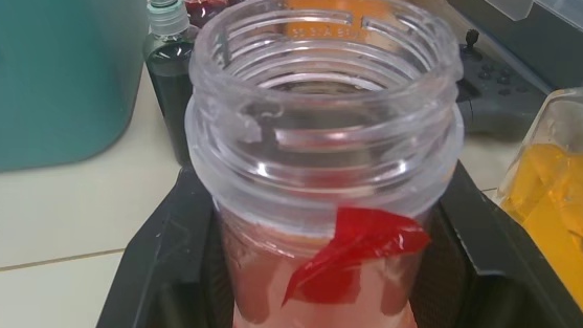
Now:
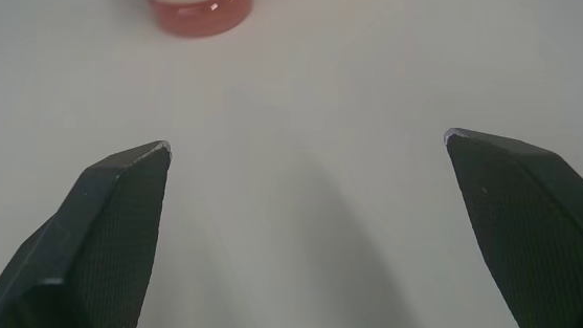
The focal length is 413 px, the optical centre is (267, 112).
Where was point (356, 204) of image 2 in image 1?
out of view
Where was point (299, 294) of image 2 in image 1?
out of view
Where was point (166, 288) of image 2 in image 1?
out of view
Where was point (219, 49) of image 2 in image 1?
out of view
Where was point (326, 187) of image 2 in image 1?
out of view
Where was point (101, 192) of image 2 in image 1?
on the gripper
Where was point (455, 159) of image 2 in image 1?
on the gripper
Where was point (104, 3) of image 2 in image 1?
out of view
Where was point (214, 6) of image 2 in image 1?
out of view
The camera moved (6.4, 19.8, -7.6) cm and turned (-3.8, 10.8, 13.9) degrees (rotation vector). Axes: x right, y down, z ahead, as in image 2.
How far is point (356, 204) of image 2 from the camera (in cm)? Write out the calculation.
Same point in image 1: out of view, so can't triangulate
Estimated depth ≈ 15.0 cm
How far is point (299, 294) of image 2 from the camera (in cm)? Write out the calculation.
Same point in image 1: out of view, so can't triangulate
Estimated depth ≈ 13.0 cm
